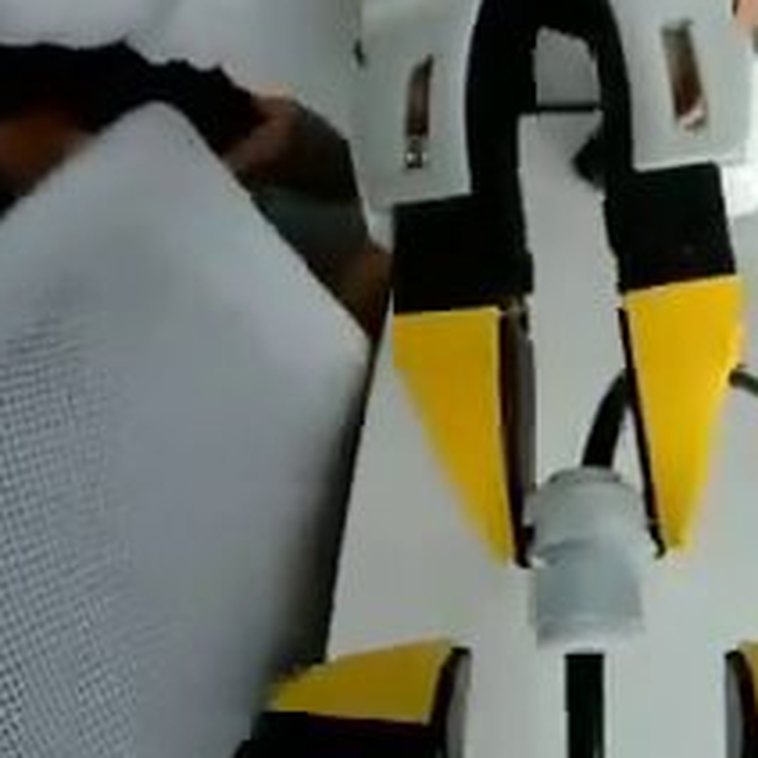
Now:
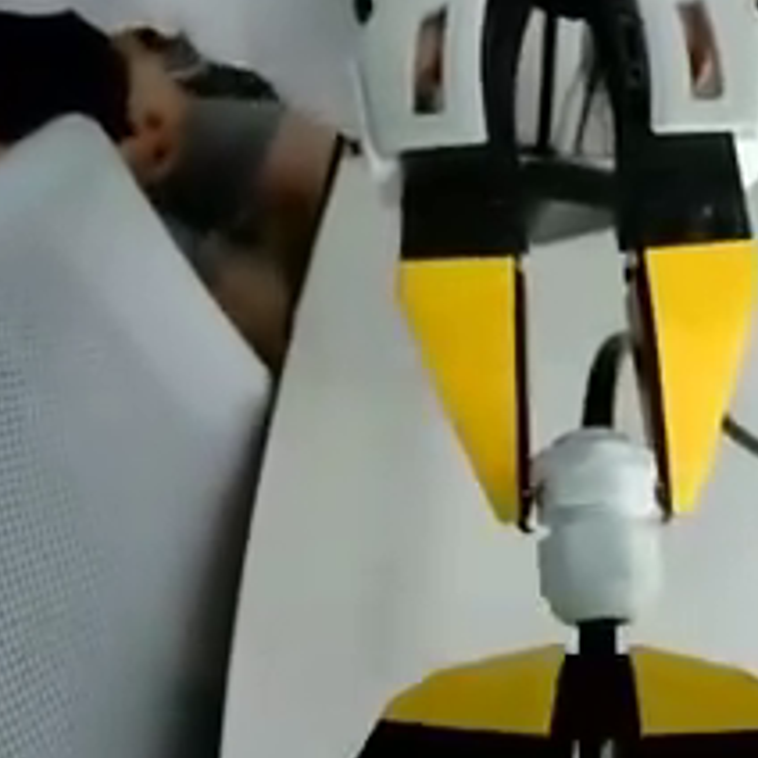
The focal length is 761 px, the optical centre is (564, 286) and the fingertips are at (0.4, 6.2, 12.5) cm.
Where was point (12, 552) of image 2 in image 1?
[114, 523]
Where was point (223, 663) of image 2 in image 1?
[323, 628]
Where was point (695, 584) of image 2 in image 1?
out of view
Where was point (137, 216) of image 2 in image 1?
[228, 201]
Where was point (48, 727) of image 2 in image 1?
[154, 690]
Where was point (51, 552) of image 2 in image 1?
[154, 522]
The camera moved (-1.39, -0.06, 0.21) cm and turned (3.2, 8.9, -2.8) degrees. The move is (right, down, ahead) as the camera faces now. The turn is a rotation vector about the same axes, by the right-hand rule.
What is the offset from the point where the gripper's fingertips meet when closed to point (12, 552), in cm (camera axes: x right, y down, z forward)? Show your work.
Same point in image 1: (114, 523)
Lens distortion: too large to triangulate
Depth ≈ 19.9 cm
Right of the camera ≈ -19.0 cm
Down from the camera ≈ 9.1 cm
Offset = (right, down, depth) − fingertips = (-19.0, 9.1, 19.9) − (0.4, 6.2, 12.5) = (-19.4, 2.9, 7.4) cm
If I closed now, would that point be between the fingertips? no
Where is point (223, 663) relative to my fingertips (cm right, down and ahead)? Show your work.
Same point in image 1: (323, 628)
Lens distortion: too large to triangulate
Depth ≈ 26.8 cm
Right of the camera ≈ -14.3 cm
Down from the camera ≈ 15.8 cm
Offset = (right, down, depth) − fingertips = (-14.3, 15.8, 26.8) − (0.4, 6.2, 12.5) = (-14.7, 9.6, 14.3) cm
If I closed now, would that point be between the fingertips? no
